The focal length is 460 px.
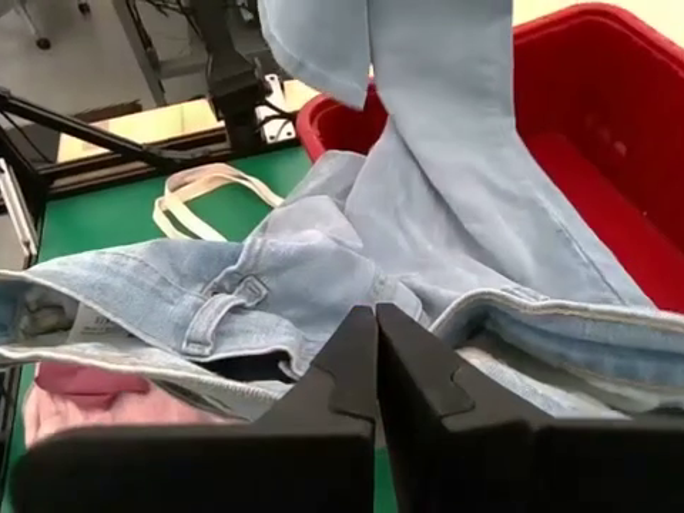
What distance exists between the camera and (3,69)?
250.6 cm

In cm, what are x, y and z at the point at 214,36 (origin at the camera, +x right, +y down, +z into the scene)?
(-18.2, -31.5, 65.5)

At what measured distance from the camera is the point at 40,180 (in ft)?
2.525

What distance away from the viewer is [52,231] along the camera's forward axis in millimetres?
749

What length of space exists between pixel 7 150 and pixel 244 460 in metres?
0.812

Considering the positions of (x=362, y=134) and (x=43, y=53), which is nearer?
(x=362, y=134)

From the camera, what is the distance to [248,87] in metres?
0.699

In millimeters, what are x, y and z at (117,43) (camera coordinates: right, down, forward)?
(-1283, -1219, 2589)

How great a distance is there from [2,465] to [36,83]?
100.36 inches

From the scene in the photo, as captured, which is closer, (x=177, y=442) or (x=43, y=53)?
(x=177, y=442)

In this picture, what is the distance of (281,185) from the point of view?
0.769 meters

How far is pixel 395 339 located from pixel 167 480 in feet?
0.194

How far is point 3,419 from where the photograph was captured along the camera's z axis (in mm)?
541

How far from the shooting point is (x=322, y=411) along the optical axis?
6.2cm

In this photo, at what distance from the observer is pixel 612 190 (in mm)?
693

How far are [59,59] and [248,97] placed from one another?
97.66 inches

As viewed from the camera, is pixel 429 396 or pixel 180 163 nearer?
pixel 429 396
